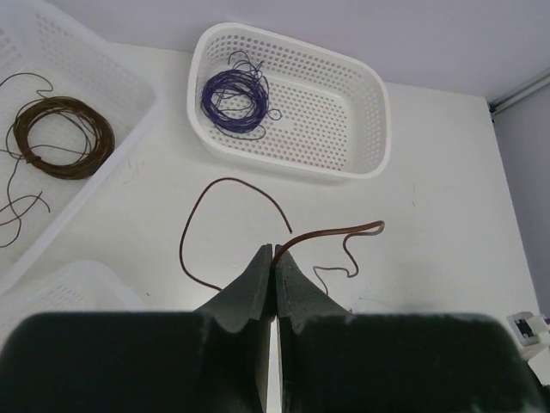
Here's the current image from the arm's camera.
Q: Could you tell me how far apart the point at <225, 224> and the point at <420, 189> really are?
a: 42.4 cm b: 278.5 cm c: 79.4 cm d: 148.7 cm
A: a
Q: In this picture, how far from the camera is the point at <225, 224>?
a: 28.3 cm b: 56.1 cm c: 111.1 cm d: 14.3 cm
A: b
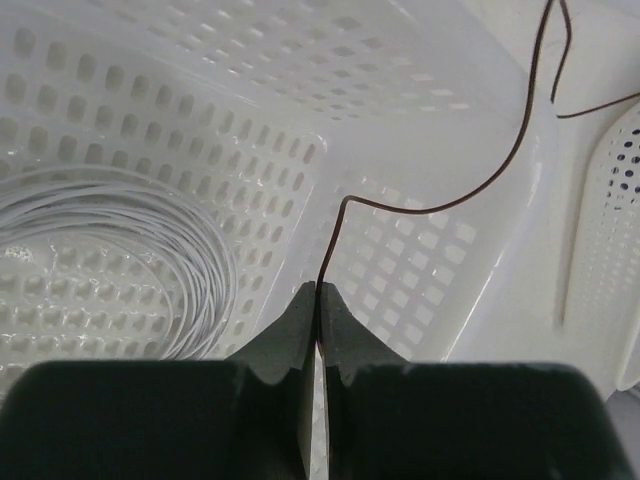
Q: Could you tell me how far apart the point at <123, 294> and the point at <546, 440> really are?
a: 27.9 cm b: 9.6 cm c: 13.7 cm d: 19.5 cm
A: d
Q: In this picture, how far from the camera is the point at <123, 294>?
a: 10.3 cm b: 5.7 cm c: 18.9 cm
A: c
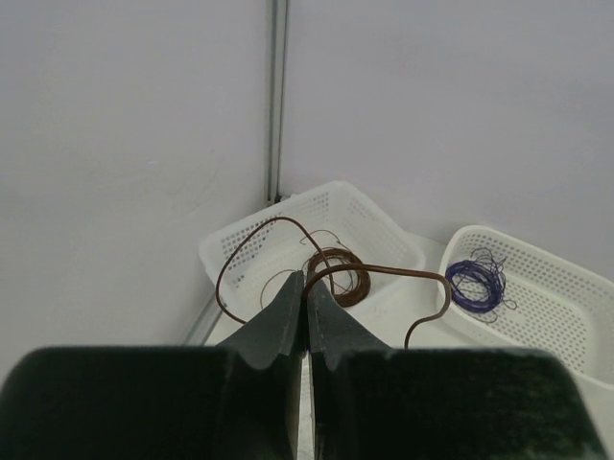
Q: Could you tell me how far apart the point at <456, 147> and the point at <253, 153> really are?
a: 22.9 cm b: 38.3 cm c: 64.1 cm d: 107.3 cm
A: b
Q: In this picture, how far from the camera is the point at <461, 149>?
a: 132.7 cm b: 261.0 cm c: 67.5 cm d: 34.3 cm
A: c
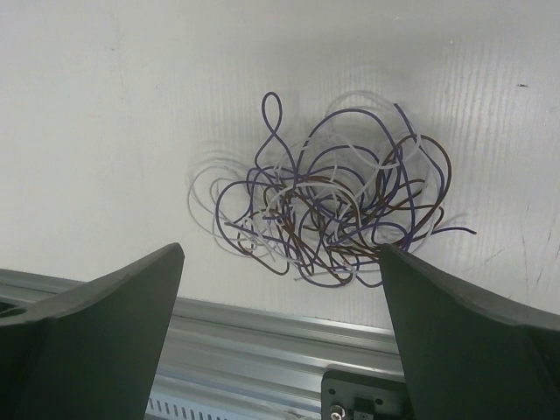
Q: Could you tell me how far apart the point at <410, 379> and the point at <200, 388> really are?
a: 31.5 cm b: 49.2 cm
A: a
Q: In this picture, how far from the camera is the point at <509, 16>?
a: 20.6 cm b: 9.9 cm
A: a
